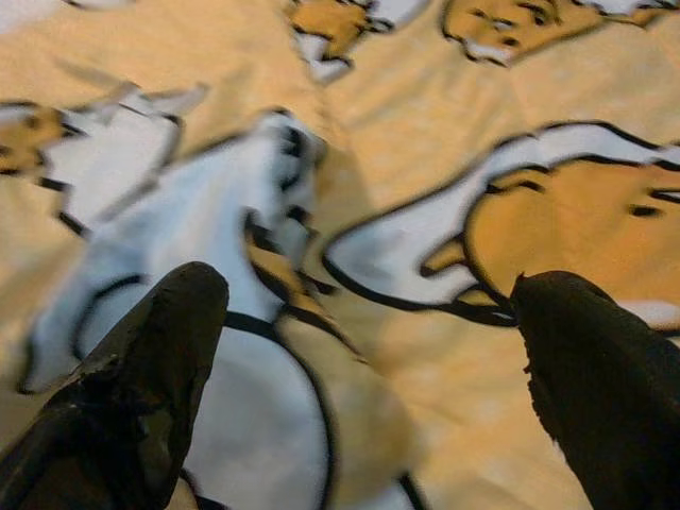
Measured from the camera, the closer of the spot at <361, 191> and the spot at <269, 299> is the spot at <269, 299>.
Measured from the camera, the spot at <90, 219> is 23.7 cm away.
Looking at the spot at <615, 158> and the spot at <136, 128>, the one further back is the spot at <136, 128>.
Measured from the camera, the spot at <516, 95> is 28.6 cm away.
